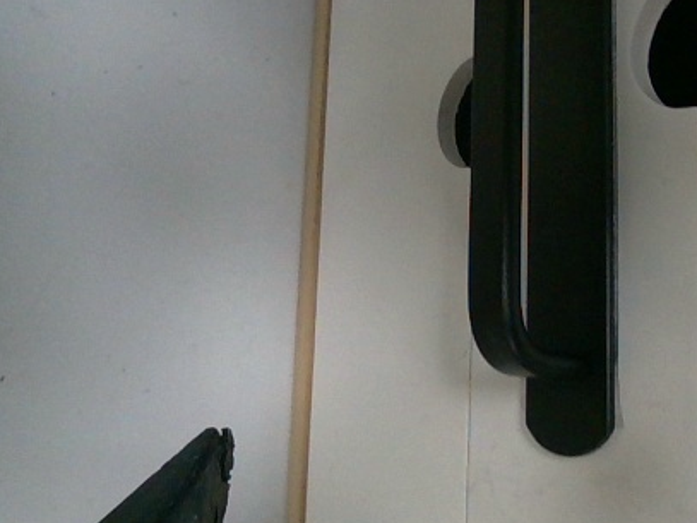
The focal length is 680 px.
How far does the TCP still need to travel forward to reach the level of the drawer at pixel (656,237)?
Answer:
3.1 in
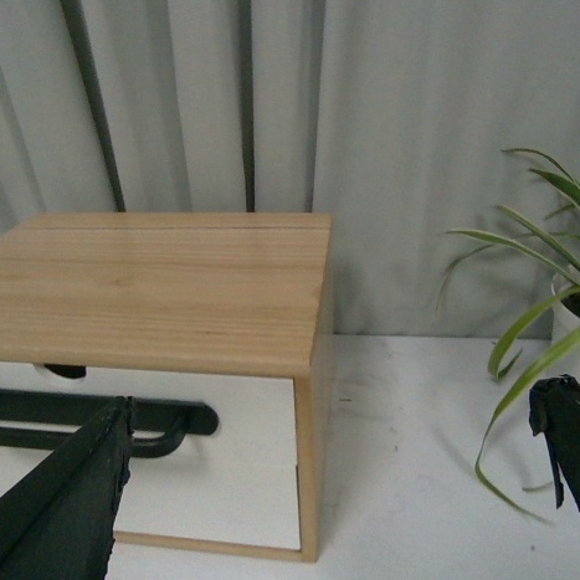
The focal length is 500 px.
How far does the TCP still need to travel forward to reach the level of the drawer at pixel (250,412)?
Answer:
6.6 in
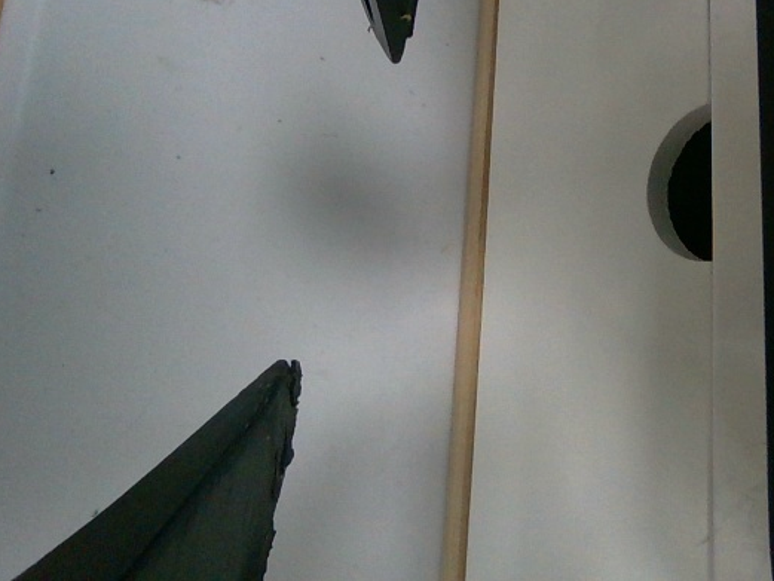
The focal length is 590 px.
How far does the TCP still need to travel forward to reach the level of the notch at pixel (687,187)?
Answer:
2.5 in
